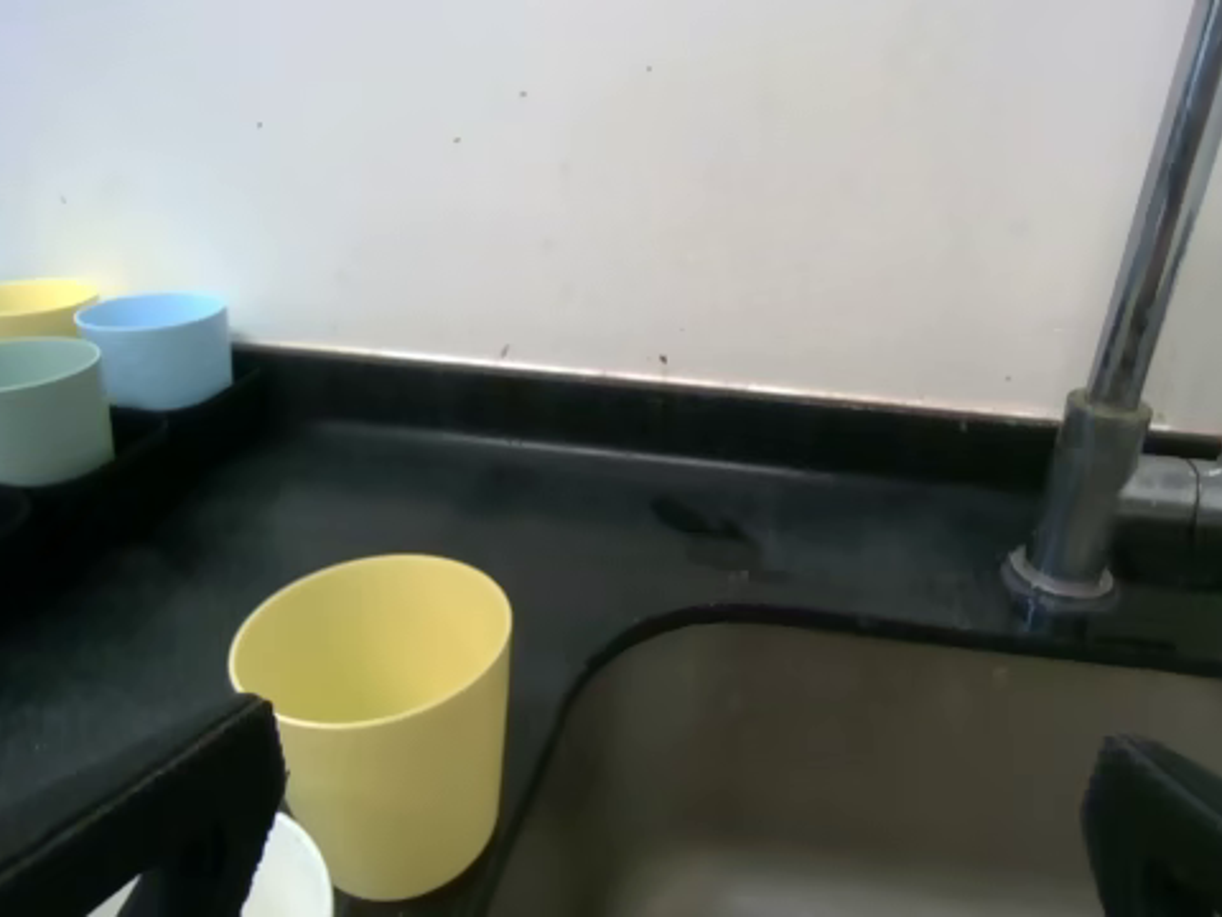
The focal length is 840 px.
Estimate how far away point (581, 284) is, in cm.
49.9
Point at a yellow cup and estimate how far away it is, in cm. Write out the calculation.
Pixel: (372, 648)
Endpoints: (335, 566), (470, 860)
Apparent size = sqrt((470 - 335)^2 + (860 - 566)^2) = 324 px
Physical size: about 10.0 cm
Distance from the camera = focal length * physical size / apparent size = 840 * 10.0 / 324 = 25.9 cm
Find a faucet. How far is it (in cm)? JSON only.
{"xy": [1113, 485], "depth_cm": 38.4}
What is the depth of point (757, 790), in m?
0.311
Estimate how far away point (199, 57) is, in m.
0.472
